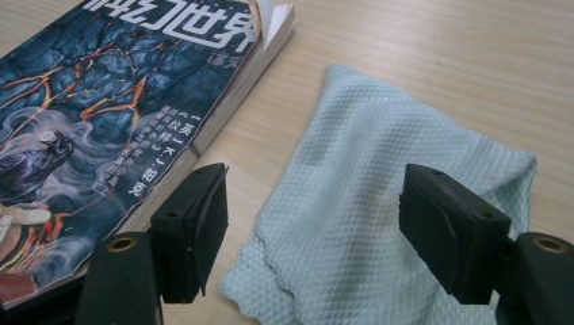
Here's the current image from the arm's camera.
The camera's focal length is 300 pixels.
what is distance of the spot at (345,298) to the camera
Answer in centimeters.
13 centimeters
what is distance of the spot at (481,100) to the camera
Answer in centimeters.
18 centimeters
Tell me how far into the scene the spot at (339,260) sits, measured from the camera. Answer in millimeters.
139 millimeters
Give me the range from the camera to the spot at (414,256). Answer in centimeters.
14 centimeters
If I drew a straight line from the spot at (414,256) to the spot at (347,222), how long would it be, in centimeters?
3 centimeters
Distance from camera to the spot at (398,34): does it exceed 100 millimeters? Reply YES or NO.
YES
